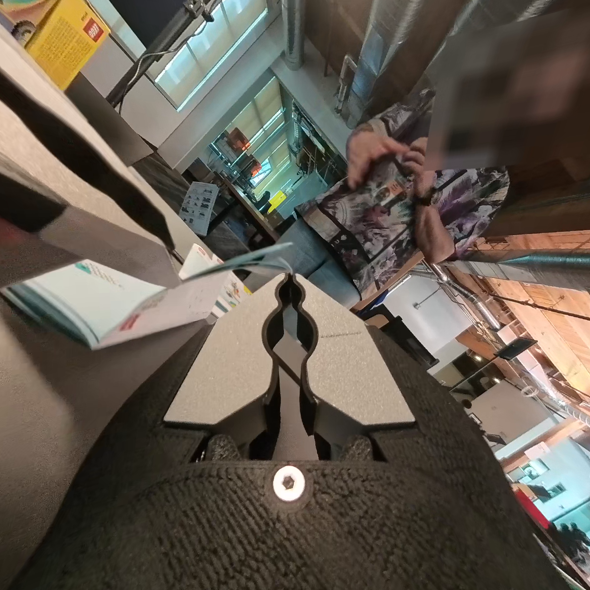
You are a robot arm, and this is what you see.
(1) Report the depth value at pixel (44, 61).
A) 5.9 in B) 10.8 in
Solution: B
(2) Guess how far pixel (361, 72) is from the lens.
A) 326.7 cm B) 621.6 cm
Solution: A
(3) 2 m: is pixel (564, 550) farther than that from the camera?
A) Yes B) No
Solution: A
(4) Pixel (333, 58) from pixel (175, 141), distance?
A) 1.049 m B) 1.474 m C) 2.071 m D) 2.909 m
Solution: D
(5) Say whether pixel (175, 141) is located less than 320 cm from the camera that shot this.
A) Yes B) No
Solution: B
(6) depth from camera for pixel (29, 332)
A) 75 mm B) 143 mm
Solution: B
